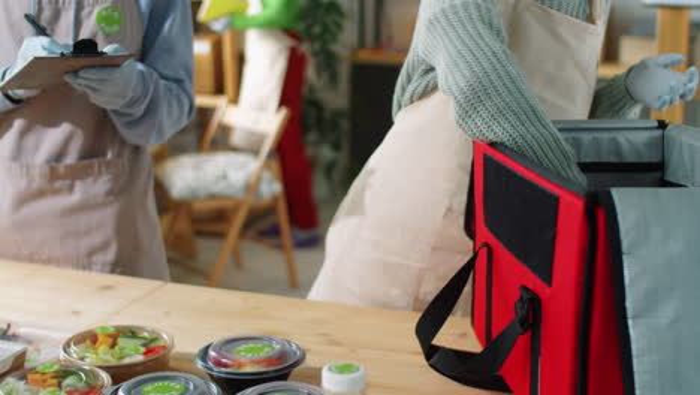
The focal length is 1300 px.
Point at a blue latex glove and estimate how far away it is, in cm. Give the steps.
Position in the image: (109, 83)
Edge pixels: (69, 83), (142, 84)
Size in the image = sqrt((142 - 69)^2 + (84 - 83)^2) = 73 px
Physical size ≈ 14.8 cm
Depth = focal length * physical size / size in the image = 1300 * 14.8 / 73 = 263.6 cm
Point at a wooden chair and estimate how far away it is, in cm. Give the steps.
Position in the image: (250, 192)
Edge pixels: (216, 285), (247, 111)
Size in the image = sqrt((247 - 216)^2 + (285 - 111)^2) = 177 px
Physical size ≈ 62.6 cm
Depth = focal length * physical size / size in the image = 1300 * 62.6 / 177 = 459.8 cm
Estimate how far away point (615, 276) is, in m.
1.983
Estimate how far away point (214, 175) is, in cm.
455.5
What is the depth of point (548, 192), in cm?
204.2
